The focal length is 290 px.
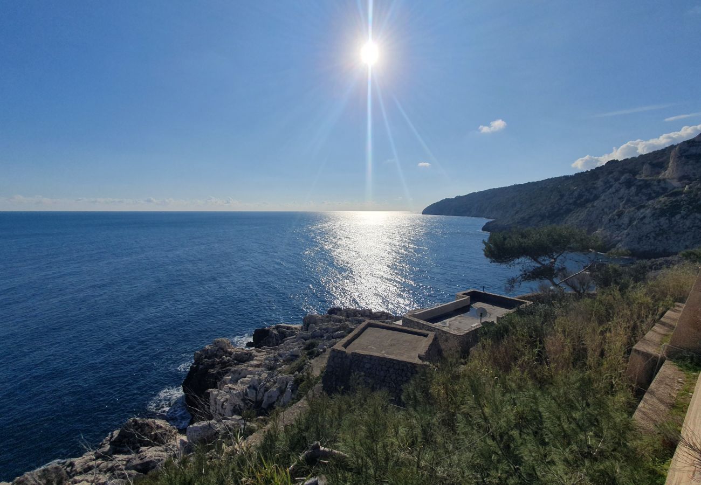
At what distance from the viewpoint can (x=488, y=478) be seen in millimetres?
2906

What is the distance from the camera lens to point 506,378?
16.2 feet

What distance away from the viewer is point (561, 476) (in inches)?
97.8

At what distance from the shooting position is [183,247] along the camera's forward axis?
3091 inches

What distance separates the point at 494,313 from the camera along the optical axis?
18016mm

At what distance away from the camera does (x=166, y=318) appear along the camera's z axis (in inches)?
1243

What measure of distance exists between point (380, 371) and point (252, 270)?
46.4 meters

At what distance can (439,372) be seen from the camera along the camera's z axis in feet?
21.4

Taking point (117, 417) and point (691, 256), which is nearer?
point (117, 417)

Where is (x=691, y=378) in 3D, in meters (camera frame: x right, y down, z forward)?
(5.30, 2.11, 4.58)

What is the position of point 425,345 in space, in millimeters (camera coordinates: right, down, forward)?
(3054, 4222, 12047)

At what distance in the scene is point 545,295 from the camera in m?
18.1

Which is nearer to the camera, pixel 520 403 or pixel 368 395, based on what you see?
pixel 520 403

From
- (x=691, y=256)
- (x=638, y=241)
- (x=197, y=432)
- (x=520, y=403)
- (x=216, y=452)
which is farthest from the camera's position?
(x=638, y=241)

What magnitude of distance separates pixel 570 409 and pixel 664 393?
2078 mm

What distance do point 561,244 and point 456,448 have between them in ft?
72.6

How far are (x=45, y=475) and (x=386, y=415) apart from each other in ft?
49.2

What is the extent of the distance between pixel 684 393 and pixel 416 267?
52948mm

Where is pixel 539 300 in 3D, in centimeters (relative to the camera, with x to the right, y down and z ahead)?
(1145, 354, 1784)

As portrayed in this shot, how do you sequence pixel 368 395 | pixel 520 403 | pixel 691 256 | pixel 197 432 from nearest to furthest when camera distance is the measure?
pixel 520 403
pixel 368 395
pixel 197 432
pixel 691 256

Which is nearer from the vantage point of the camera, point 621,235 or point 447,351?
point 447,351

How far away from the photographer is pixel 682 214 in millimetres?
47844

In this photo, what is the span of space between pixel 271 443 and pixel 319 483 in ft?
5.59
